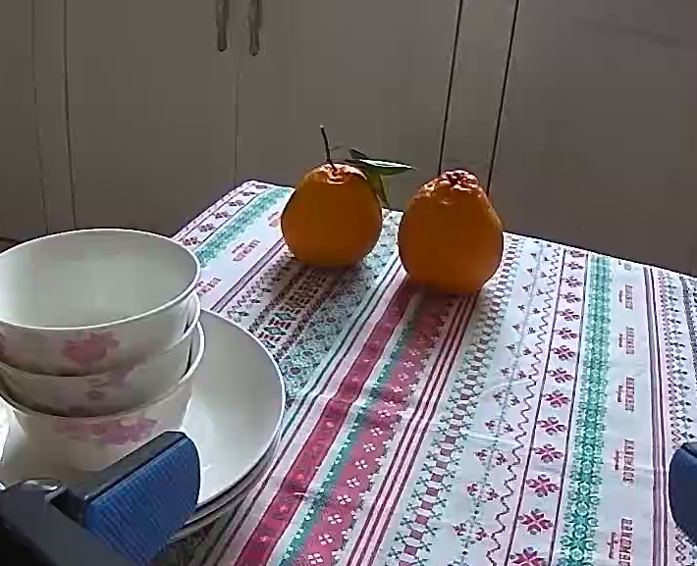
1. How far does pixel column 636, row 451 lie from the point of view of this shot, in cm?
approximately 41.1 cm
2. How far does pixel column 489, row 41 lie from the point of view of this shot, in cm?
approximately 110.1 cm
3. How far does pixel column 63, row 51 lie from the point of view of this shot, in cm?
approximately 129.5 cm
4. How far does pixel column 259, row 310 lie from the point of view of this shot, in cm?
approximately 52.3 cm
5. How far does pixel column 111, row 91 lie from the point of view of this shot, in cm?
approximately 131.2 cm
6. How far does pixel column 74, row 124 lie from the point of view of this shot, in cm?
approximately 136.6 cm
